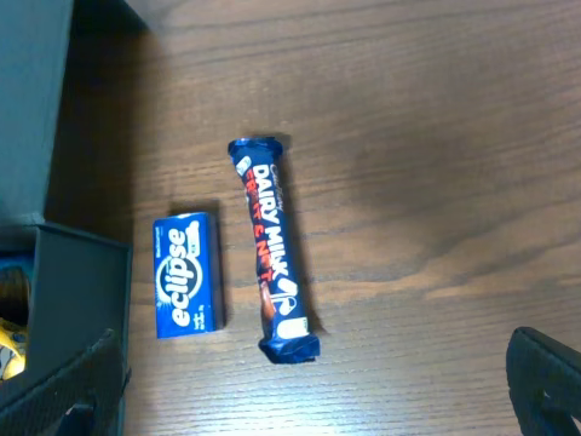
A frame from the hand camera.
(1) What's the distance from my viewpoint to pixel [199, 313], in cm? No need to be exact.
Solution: 25 cm
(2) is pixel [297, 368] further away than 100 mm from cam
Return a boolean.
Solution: true
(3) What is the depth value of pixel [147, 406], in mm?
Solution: 264 mm
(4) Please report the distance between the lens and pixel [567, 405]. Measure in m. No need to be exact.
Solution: 0.07 m
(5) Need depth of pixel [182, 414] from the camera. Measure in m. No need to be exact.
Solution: 0.26 m
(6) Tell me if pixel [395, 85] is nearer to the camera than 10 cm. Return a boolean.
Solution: false
